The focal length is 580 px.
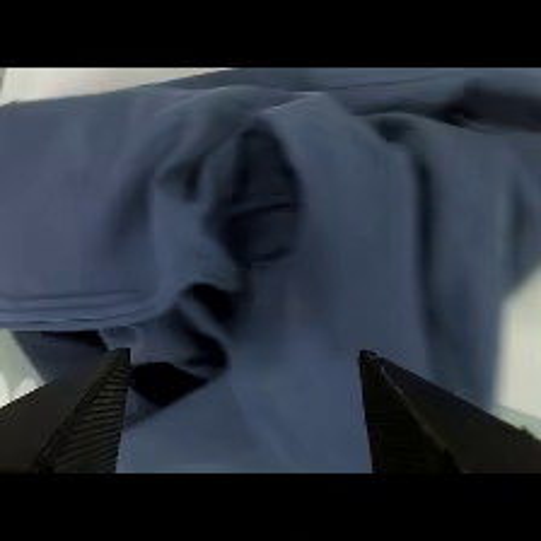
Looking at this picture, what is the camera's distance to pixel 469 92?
28.8cm

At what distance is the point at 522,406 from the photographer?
0.301 metres

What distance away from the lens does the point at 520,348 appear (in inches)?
11.82

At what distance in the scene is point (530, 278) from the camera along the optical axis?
29.3 centimetres

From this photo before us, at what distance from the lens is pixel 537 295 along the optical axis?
295mm

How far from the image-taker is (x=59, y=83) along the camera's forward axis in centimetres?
31.2

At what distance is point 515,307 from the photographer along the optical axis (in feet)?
0.976

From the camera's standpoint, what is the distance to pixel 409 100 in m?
0.291

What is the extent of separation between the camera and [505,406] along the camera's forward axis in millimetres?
302

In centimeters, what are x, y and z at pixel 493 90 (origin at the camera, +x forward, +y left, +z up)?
(28.5, -11.9, 9.3)
